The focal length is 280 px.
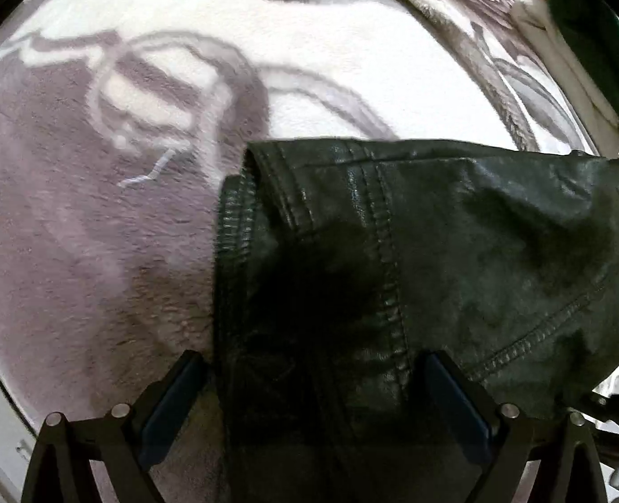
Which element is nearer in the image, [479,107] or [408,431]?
[408,431]

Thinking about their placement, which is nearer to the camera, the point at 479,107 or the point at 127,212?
the point at 127,212

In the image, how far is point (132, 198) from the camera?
0.375ft

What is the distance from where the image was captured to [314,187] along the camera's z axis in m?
0.124

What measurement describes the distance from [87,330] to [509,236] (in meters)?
0.244

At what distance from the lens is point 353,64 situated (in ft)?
0.464

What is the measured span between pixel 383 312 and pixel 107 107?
0.189 m

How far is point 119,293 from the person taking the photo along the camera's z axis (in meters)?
0.108

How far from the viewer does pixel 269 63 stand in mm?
132

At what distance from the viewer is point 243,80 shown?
0.421 feet

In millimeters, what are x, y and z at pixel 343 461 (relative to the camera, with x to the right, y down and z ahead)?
(15, 94, 97)

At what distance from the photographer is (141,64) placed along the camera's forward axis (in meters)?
0.118

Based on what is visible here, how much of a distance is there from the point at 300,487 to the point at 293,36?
0.253 m

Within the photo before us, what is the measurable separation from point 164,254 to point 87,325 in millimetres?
59

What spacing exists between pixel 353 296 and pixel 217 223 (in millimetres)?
69

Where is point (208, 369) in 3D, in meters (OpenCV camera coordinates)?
(-0.047, 0.054, 0.112)

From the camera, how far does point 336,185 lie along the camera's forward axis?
126 millimetres

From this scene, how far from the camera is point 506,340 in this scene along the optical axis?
12.1 cm

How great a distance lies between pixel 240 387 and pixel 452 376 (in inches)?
3.47

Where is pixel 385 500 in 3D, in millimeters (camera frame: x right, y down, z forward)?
(36, 118, 86)

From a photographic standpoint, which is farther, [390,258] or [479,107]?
[479,107]
